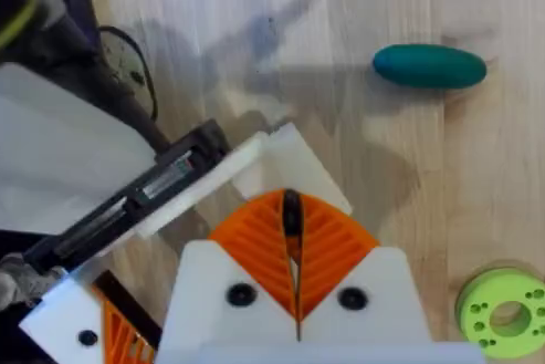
the vegetable - width = 3 centimeters
the vegetable measured length = 9 centimeters
the white holder distance from lens = 19 centimeters
depth to the vegetable = 32 centimeters
